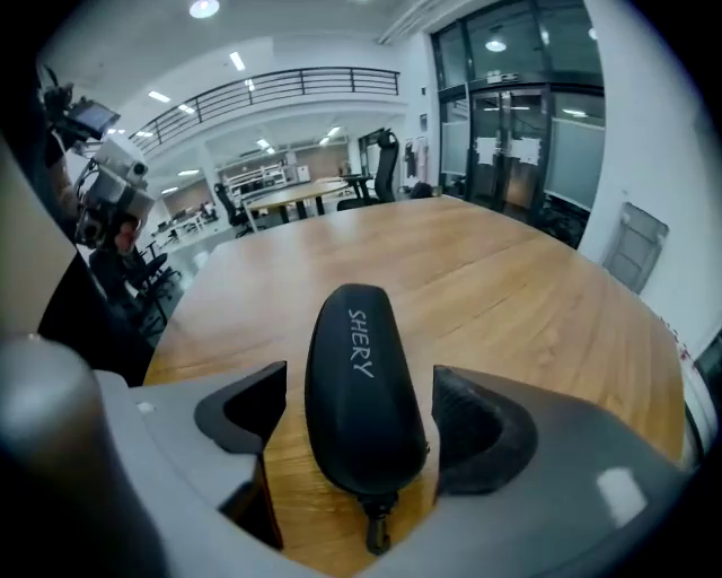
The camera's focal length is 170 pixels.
For this image, determine the depth of pixel (386,327). (in millimetres) Tell me briefly. 116 mm, roughly.
Does pixel (335,361) lie farther from the camera than pixel (457,161)? Yes or no? No
the depth at pixel (389,257) in millimetres? Tell me briefly. Around 273 mm.
Now find how far pixel (421,400) is from pixel (389,257). (in millimetres) Tell me briefly. It's about 206 mm.
